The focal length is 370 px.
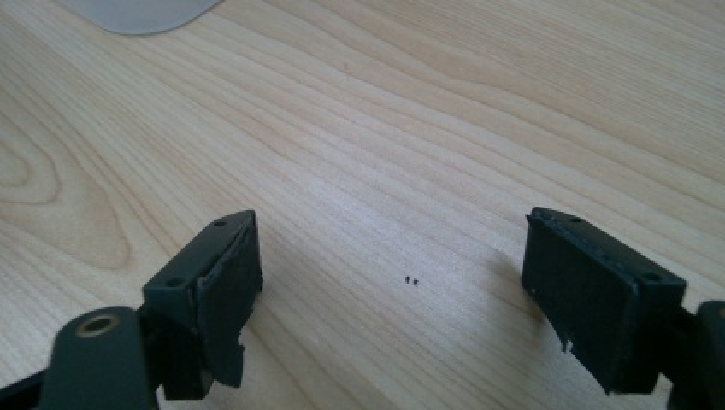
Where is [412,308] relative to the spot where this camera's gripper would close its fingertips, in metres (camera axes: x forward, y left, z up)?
(-0.014, -0.005, -0.021)

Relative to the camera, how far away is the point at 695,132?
0.129 m

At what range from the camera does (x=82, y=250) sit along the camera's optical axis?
0.107 m

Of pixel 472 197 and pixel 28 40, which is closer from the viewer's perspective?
pixel 472 197

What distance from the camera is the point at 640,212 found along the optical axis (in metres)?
0.113

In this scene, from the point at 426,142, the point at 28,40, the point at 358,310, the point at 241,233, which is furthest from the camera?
the point at 28,40

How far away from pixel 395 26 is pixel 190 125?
94 mm

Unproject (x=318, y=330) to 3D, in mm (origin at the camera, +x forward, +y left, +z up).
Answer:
(96, 11, -32)

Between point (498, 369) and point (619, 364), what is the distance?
3.5 cm

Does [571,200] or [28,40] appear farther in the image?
[28,40]

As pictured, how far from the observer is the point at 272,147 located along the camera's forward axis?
0.126 m

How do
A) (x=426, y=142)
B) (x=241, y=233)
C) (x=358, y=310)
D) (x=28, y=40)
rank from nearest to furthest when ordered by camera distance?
(x=241, y=233)
(x=358, y=310)
(x=426, y=142)
(x=28, y=40)

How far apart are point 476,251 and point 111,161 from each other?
0.120m

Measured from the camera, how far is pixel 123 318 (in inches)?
2.24

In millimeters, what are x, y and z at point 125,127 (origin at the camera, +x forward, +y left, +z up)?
(131, 84, 28)

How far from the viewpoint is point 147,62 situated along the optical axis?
0.485 ft

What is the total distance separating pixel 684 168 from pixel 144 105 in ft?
0.619

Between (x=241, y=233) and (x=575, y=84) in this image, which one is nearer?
(x=241, y=233)

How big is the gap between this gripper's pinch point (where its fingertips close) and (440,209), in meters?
0.016

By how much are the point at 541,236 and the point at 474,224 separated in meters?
0.031

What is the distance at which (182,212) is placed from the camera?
113 millimetres

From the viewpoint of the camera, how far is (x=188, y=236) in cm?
10.9

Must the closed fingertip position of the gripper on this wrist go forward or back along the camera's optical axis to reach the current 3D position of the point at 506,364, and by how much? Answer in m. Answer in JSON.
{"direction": "back", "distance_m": 0.021}

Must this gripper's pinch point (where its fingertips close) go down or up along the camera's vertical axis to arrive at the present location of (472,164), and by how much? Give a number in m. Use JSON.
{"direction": "up", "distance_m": 0.020}

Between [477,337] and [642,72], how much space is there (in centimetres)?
12.7

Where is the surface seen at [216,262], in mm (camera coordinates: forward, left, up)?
(67, 26, -10)

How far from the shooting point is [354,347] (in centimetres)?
9.4
